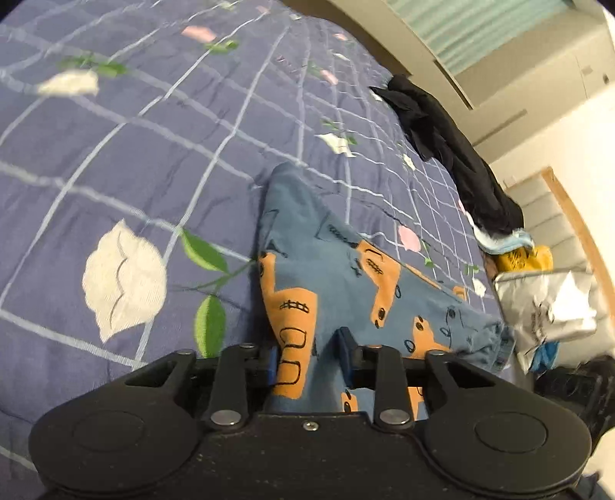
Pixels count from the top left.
If I drew a straight line from the silver bag near 549,303 to the purple checked bedspread near 115,162, how long would it be? Use m.
=> 0.956 metres
How far is the silver bag near 549,303 from where the picture was taken? Use m.
=> 0.609 metres
Is it the pants near 346,277 or the black garment near 454,153 that's closer to the camera?
=> the pants
Check which of the spot at 358,22 and the spot at 223,369 is farther from the camera.
=> the spot at 358,22
Which of the two, the purple checked bedspread near 115,162 or the spot at 416,140, is further from the camera?
=> the spot at 416,140
How far does the camera sit from the spot at 369,178? Use m.
=> 0.323 metres
